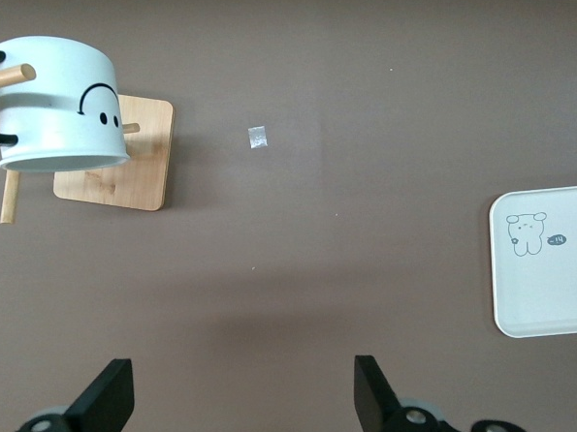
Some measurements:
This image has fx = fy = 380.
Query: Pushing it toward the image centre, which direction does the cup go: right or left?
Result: right
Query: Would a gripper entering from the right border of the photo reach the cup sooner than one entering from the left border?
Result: no
